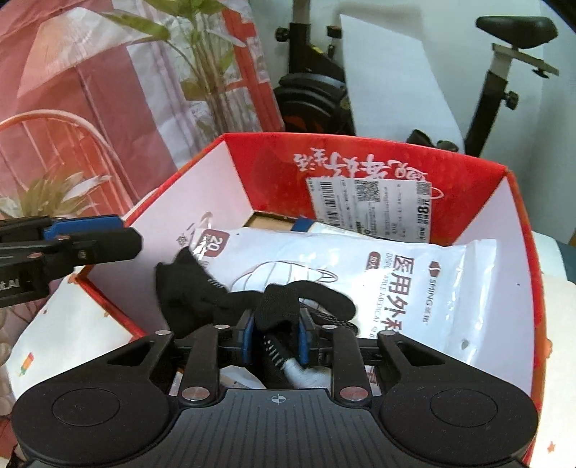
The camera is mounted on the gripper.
- Depth of pixel column 194, row 56 from the viewer?
- approx. 47.0 centimeters
- What is the depth value of pixel column 90, row 331?
- approx. 29.5 centimeters
- What distance is pixel column 159, row 179 from the camera at?
- approx. 53.6 centimeters
- Tell me how far into the scene pixel column 161, row 164 sits, measured from the camera.
- approx. 52.7 centimeters
- closest to cam between pixel column 287, row 109 and pixel column 150, row 271?
- pixel column 150, row 271
- At what distance from the camera does pixel column 378, row 49 appear?
- approx. 61.3 centimeters
- If you measured straight from pixel column 287, row 109 to pixel column 378, row 49 with a ruler, what would you get?
- approx. 37.7 centimeters
- How distant is pixel column 150, row 271 from pixel column 90, row 331?
- approx. 18.4 centimeters
